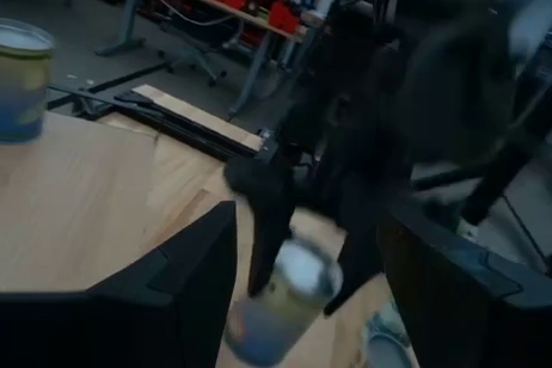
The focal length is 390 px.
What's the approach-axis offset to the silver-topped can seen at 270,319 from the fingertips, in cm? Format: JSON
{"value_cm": 14.5}
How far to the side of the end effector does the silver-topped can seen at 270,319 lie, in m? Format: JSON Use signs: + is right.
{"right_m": -0.018}
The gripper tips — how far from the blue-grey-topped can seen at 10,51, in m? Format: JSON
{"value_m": 0.336}
